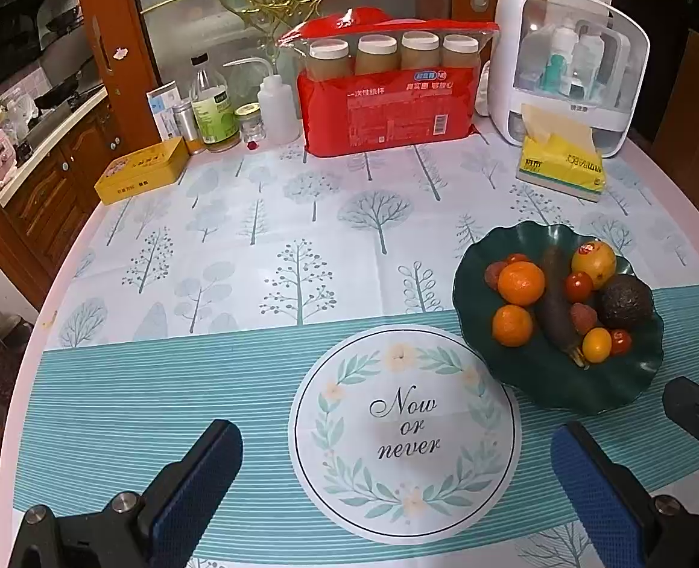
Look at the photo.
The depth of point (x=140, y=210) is 56.5 centimeters.
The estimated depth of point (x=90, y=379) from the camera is 35.7 centimeters.
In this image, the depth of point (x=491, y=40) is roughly 56.0 centimeters.
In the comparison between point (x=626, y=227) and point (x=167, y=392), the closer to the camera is point (x=167, y=392).
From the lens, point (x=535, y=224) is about 39.9 centimeters away.
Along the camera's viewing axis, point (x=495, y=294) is 36.5 centimeters out.
